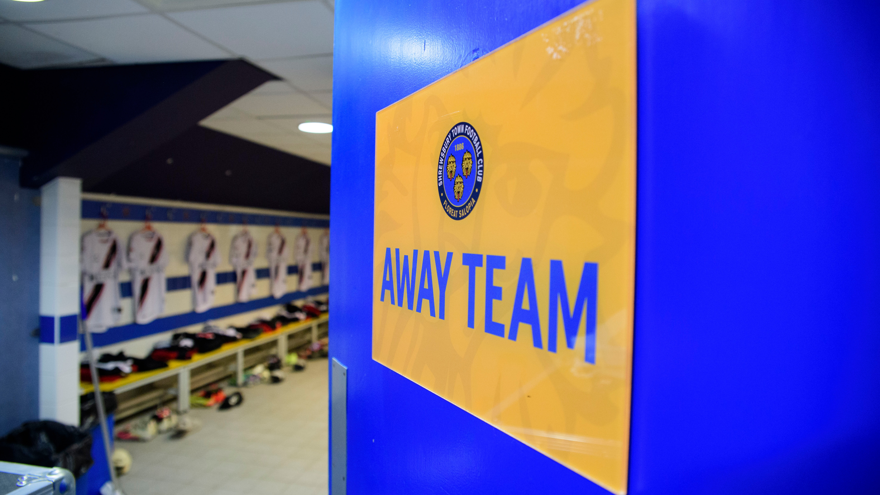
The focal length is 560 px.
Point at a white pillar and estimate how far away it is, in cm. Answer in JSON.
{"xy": [59, 300], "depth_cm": 381.0}
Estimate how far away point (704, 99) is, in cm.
115.1
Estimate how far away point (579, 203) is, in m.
1.23
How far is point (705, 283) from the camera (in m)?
1.16
